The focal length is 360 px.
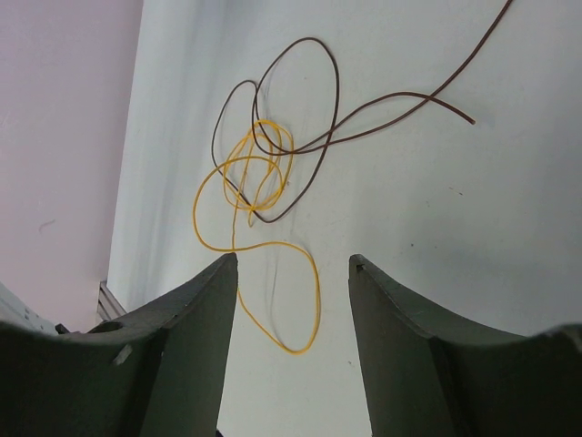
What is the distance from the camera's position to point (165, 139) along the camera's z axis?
538 mm

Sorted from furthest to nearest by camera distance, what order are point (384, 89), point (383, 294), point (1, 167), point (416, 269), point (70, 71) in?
point (70, 71) > point (1, 167) > point (384, 89) > point (416, 269) > point (383, 294)

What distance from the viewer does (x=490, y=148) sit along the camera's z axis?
173 mm

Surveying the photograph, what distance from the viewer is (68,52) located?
69.6 centimetres

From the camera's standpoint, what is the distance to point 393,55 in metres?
0.224

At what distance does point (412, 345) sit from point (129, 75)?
2.850ft

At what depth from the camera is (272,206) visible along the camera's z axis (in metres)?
0.309

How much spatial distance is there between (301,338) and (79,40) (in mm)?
765

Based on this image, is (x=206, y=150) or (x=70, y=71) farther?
(x=70, y=71)

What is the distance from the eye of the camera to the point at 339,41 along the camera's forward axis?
10.32 inches

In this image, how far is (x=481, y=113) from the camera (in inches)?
7.00

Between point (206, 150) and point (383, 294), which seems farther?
point (206, 150)

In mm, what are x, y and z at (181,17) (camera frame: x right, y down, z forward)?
(-173, -309, 537)

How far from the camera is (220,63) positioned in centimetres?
41.6

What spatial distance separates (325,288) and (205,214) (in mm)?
209

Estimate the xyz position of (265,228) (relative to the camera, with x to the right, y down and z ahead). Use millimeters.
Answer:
(-26, 7, 315)

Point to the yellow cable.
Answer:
(274, 243)

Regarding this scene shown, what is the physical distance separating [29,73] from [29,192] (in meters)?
0.225

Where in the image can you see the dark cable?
(329, 109)
